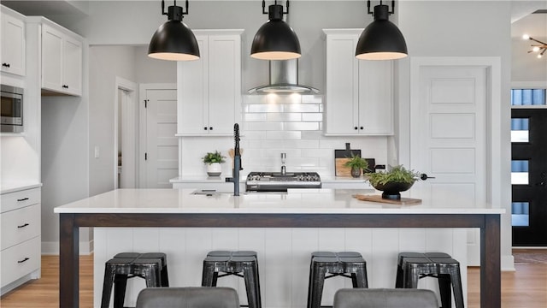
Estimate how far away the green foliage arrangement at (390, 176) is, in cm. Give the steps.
Edge pixels: (366, 177), (422, 173)
Actual span: about 35.7 cm
Span in pixels = sqrt((422 - 366)^2 + (177 - 173)^2) = 56 px
Focal length: about 480 px
Depth = focal length * actual span / span in pixels = 480 * 35.7 / 56 = 306.0 cm
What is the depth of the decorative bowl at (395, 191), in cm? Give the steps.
Edge pixels: (373, 186), (412, 186)
Actual span: about 24.7 cm
Span in pixels = 412 - 373 = 39 px
Depth = focal length * actual span / span in pixels = 480 * 24.7 / 39 = 304.0 cm
